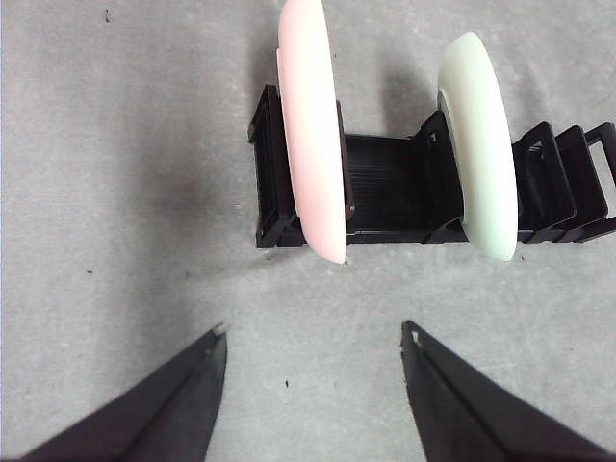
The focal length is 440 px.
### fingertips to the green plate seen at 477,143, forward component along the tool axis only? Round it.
21 cm

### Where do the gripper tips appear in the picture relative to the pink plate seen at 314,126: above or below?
Below

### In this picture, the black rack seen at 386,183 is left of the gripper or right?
Right

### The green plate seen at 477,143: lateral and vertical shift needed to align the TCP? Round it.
11 cm to the right and 2 cm up

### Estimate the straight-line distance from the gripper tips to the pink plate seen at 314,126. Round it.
16 cm

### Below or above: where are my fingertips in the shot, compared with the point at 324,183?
Below

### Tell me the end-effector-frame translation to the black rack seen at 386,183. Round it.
7 cm to the right, 4 cm down and 34 cm forward

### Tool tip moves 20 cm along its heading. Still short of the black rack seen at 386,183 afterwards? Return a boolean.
True

